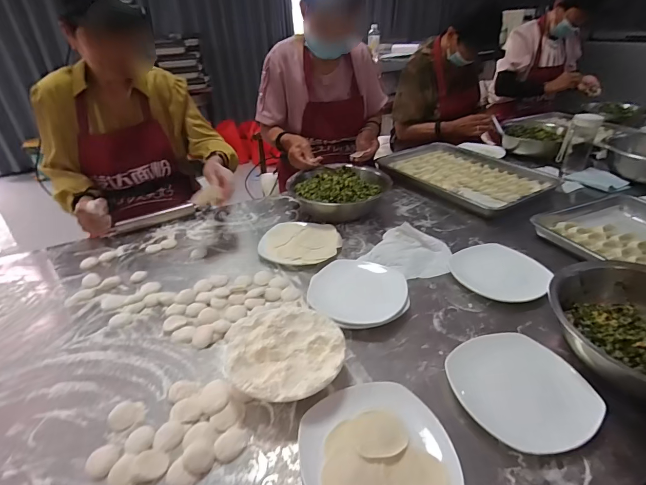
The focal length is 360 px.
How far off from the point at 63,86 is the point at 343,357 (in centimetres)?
100.6

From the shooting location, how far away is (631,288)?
625 mm

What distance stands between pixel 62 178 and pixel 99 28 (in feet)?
1.321

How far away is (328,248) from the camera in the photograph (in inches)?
32.45

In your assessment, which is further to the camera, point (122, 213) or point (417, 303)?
point (122, 213)

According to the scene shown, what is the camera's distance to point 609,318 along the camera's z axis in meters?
0.555

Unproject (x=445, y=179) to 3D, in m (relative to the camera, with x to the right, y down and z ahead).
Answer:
(0.391, -0.202, 1.147)

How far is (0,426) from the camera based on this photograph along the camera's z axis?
1.660 ft

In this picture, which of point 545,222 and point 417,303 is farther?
point 545,222

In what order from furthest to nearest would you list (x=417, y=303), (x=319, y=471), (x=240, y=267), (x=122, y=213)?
(x=122, y=213), (x=240, y=267), (x=417, y=303), (x=319, y=471)

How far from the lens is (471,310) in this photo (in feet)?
2.199

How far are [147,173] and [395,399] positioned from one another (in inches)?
36.06

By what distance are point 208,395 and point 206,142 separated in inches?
29.44

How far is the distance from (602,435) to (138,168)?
1140mm

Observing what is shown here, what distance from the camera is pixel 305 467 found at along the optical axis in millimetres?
425

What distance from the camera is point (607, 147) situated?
1183 millimetres

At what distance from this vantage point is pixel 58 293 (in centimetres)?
75.0

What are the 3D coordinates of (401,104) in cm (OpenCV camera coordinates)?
(34.3, -60.0, 156.9)

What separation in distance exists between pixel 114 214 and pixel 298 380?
33.91 inches

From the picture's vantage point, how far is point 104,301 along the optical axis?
0.719 metres

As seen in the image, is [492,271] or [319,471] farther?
[492,271]

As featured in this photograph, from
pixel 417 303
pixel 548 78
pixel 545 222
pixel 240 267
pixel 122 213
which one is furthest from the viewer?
pixel 548 78

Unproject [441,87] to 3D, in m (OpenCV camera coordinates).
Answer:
(0.503, -0.658, 1.532)
